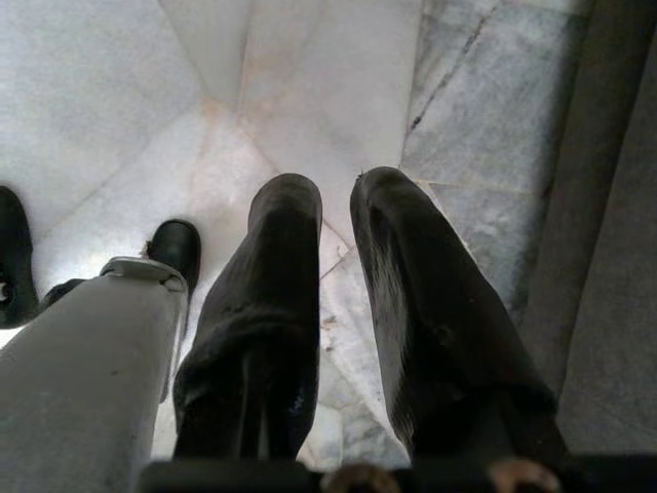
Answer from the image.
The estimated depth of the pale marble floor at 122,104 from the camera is 23.8in.
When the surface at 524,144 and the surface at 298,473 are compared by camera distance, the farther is the surface at 524,144.
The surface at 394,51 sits 25.9in from the camera.
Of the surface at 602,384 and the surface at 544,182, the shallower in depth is the surface at 602,384.
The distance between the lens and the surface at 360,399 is 29.0in.
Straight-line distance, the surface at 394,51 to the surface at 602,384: 21.5in.
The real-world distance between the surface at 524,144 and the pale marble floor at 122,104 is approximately 24.9in.
